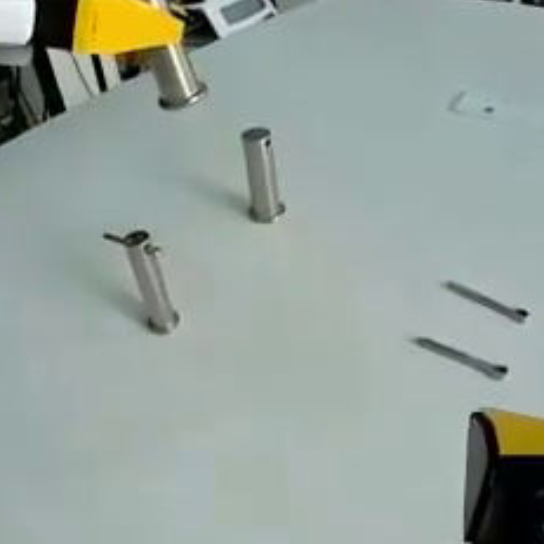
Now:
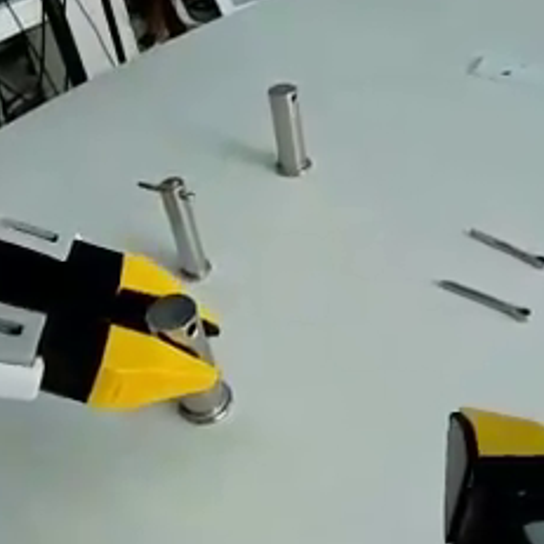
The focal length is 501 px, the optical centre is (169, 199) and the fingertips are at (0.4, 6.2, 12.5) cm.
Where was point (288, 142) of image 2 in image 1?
[261, 188]
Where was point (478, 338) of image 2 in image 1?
[453, 397]
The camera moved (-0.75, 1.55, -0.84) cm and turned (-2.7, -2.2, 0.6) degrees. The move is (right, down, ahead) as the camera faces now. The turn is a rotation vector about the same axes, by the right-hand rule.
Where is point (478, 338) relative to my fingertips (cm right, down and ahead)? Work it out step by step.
Same point in image 1: (453, 397)
Lens distortion: too large to triangulate
Depth: about 19.7 cm
Right of the camera: about 14.5 cm
Down from the camera: about 6.6 cm
Offset = (right, down, depth) - fingertips = (14.5, 6.6, 19.7) - (0.4, 6.2, 12.5) = (14.1, 0.4, 7.2) cm
Between the fingers? no
